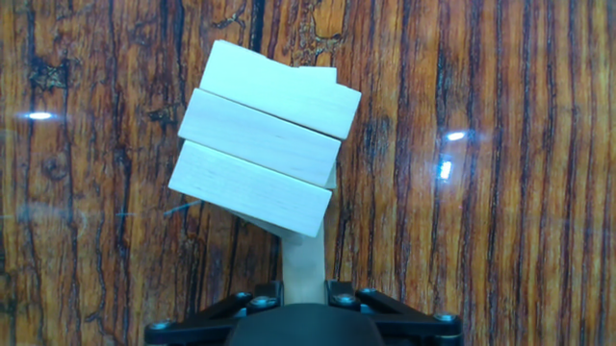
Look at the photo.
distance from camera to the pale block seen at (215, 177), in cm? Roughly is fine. approximately 21 centimeters
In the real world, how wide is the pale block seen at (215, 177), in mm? approximately 24 millimeters
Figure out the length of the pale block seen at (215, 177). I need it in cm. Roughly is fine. approximately 8 centimeters
